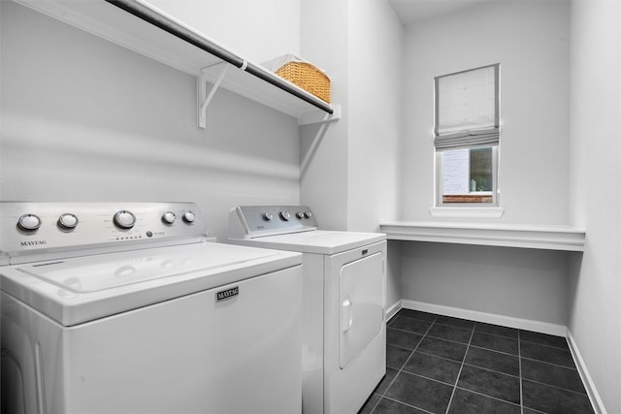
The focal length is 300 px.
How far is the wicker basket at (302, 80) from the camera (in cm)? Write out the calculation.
Opposite edges: (265, 62), (331, 100)
Actual size ≈ 45.7 cm
Size in the image = √((331 − 265)² + (100 − 62)²) = 76 px
Depth = focal length × actual size ÷ size in the image = 300 × 45.7 ÷ 76 = 180.4 cm
